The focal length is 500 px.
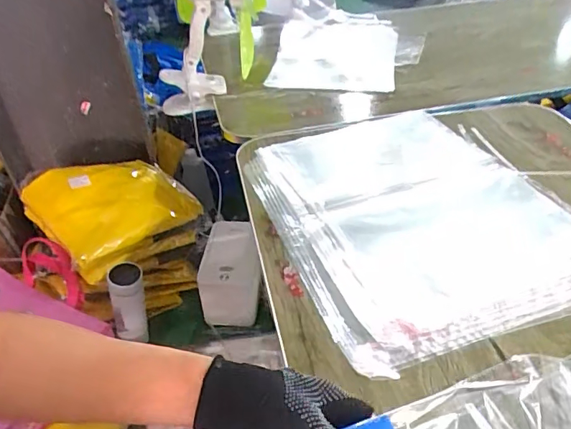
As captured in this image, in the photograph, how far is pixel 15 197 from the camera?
3.514ft

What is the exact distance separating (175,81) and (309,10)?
22.11 inches

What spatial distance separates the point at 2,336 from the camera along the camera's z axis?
375 mm

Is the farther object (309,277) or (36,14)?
(36,14)

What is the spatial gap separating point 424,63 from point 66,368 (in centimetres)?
97.7

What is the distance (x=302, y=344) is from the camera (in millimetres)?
527

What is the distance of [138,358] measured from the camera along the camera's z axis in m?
0.364

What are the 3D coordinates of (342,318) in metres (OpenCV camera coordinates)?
(0.063, 0.115, 0.544)

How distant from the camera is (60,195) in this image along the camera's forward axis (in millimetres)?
942

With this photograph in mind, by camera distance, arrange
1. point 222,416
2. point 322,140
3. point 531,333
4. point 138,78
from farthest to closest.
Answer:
point 138,78
point 322,140
point 531,333
point 222,416

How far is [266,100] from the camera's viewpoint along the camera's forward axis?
98.7 cm

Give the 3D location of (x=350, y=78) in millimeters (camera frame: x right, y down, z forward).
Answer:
(131, -274, 1013)

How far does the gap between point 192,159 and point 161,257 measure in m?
0.324

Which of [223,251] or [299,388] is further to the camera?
[223,251]

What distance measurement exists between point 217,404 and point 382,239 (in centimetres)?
34.4

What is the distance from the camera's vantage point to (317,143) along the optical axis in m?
0.854

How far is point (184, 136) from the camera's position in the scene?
1.277 m

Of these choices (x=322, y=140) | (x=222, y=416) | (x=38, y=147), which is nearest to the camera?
(x=222, y=416)

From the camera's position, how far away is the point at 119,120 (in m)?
1.061

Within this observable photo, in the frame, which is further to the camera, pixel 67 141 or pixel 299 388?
pixel 67 141

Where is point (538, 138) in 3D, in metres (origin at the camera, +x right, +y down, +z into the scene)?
(0.441, -0.133, 0.860)

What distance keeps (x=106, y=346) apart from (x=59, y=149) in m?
0.802

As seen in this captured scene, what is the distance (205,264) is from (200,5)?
0.513 metres
